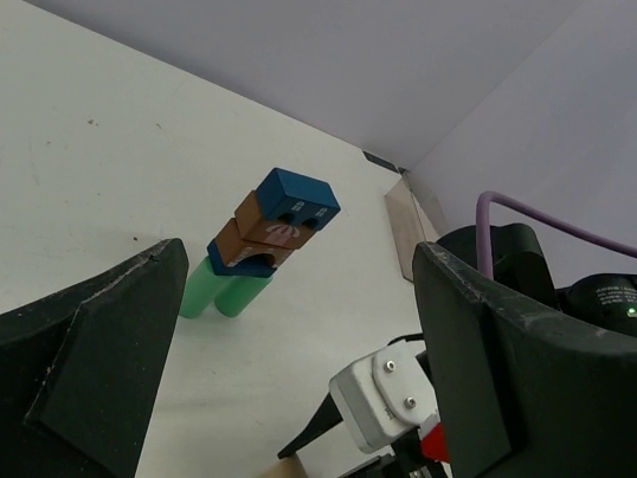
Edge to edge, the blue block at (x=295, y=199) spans 3.9 cm.
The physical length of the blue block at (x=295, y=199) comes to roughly 6.7 cm.
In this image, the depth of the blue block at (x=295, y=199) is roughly 34.3 cm.
